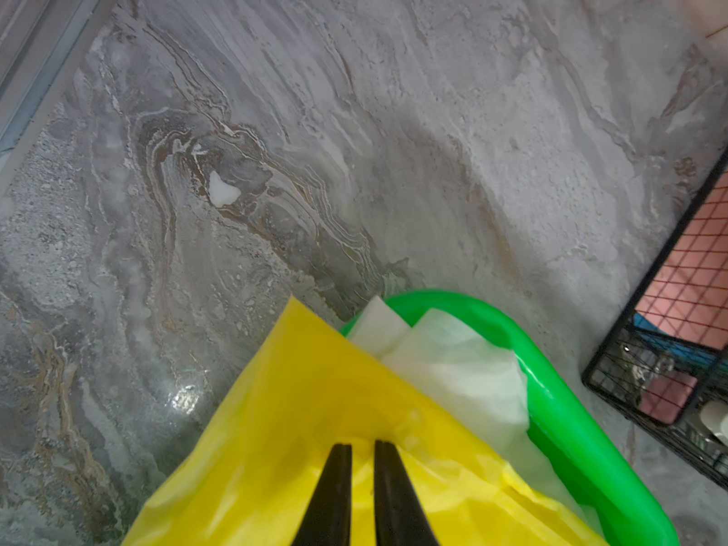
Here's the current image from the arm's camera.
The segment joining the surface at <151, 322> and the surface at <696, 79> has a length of 45.8 cm.
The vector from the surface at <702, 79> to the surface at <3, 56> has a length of 51.2 cm.
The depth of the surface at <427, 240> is 23.2 cm.
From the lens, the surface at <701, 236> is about 24.8 cm away.
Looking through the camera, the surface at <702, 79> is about 25.9 cm away.
